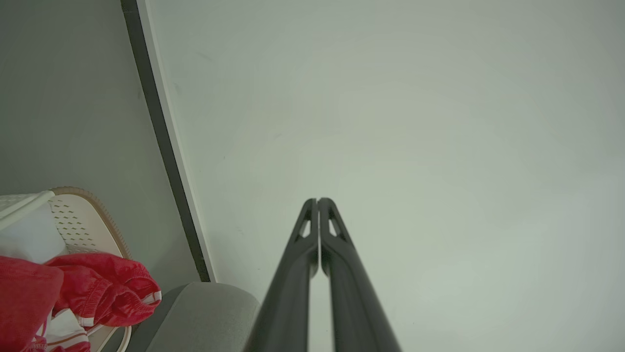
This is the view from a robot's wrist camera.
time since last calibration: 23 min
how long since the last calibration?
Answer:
It's been 23 minutes since the last calibration.
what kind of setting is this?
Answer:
It looks like an indoor space with plain, pale walls or panels.
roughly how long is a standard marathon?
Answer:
about 42.2 km
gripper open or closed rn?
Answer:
closed, fingertips together
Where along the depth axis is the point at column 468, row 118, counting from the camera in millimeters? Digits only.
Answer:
648
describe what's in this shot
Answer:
A closed gripper points toward a plain pale wall or panel, with a laundry-style basket, red and white fabric and a rounded grey object at the lower left.
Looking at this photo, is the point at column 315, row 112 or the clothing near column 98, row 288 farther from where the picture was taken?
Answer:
point at column 315, row 112
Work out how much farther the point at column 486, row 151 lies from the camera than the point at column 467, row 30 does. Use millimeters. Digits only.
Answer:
136
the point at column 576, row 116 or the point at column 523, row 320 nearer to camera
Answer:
point at column 576, row 116
